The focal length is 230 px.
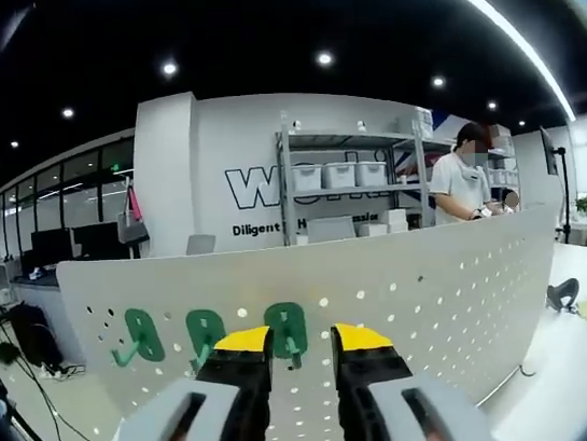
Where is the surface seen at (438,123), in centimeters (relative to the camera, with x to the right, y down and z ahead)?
(235.9, -158.4, 291.0)

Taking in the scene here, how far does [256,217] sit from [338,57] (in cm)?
210.5

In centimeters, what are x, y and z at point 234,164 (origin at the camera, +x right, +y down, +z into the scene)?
(-67.2, -63.3, 246.8)

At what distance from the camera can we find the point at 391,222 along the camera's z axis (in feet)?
7.75

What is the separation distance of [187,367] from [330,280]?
0.12 m

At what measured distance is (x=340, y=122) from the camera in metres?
2.66

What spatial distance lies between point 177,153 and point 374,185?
2.05 m

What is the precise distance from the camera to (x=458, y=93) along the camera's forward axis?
8.154 feet

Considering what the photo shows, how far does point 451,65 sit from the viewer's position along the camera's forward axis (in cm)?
191.7

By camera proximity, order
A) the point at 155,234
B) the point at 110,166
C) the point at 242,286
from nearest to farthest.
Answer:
the point at 242,286 → the point at 155,234 → the point at 110,166

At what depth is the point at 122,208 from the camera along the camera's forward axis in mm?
2643

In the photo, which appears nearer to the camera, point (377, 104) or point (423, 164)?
point (423, 164)

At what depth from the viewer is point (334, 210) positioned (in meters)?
2.65

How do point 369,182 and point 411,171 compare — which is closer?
point 369,182

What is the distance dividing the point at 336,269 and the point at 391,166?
9.799 feet

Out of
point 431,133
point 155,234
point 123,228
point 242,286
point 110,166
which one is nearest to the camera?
point 242,286

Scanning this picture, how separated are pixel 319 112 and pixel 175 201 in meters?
1.99

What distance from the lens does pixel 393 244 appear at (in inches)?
5.63

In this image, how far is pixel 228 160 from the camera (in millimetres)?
2456

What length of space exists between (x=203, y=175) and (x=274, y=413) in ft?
8.47

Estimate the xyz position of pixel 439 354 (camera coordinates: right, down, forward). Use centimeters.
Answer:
(14.4, 13.2, 16.2)

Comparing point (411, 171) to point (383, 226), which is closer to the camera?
point (383, 226)

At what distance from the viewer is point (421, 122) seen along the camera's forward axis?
2.26 meters
